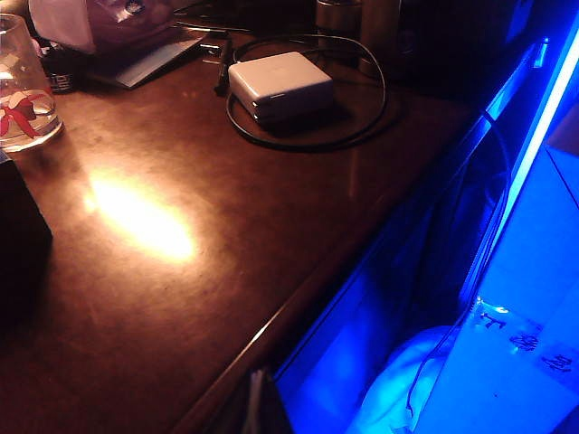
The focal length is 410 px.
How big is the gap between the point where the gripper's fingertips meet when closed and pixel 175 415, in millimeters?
111

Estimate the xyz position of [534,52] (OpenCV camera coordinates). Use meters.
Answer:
(0.313, -0.213, 0.540)

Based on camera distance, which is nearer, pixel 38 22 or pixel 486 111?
pixel 486 111

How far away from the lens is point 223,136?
366mm

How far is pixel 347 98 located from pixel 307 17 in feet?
0.751

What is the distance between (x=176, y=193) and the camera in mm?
304

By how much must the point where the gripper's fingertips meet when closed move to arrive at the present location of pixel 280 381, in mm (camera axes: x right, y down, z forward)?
(2, 48, 116)

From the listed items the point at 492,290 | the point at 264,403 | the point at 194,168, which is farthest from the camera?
the point at 492,290

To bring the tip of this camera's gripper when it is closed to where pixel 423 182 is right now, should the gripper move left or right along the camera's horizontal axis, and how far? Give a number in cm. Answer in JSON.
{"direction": "right", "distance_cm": 10.9}

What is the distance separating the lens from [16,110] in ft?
1.107

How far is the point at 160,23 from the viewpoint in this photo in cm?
50.6

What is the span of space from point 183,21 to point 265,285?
50.2cm

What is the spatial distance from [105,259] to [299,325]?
12.8 cm

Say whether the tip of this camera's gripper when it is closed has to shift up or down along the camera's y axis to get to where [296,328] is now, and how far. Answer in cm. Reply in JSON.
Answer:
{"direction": "down", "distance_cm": 2.3}

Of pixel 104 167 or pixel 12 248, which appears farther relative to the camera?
pixel 104 167

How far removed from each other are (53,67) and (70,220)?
27.8 centimetres

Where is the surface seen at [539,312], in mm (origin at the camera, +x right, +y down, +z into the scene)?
(211, 84, 357)

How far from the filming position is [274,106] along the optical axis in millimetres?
367

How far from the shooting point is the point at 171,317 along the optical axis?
222 millimetres

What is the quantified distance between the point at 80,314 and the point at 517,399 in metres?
0.421

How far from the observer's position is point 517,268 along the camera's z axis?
348 mm

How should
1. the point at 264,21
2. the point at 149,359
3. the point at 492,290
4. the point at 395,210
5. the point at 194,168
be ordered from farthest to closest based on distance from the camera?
the point at 264,21
the point at 492,290
the point at 194,168
the point at 395,210
the point at 149,359

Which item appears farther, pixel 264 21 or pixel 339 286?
pixel 264 21

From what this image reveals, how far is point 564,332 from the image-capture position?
1.157ft

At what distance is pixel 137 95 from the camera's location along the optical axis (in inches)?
16.99

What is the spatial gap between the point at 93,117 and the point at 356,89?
0.262 meters

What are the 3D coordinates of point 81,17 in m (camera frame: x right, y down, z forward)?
(-0.226, -0.210, 0.437)
